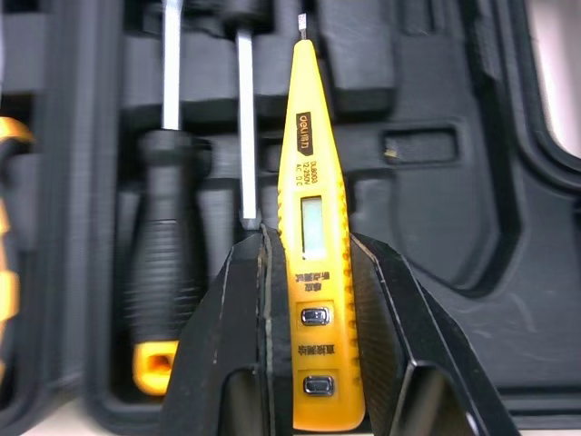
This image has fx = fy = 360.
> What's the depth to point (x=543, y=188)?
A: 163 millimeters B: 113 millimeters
B: 113 millimeters
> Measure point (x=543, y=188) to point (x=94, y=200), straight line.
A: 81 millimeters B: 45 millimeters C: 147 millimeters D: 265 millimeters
C: 147 millimeters
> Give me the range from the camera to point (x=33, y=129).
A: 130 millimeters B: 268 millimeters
A: 130 millimeters
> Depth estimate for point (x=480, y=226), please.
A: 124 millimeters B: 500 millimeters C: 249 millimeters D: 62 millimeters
A: 124 millimeters
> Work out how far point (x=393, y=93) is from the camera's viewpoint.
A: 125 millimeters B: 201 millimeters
A: 125 millimeters
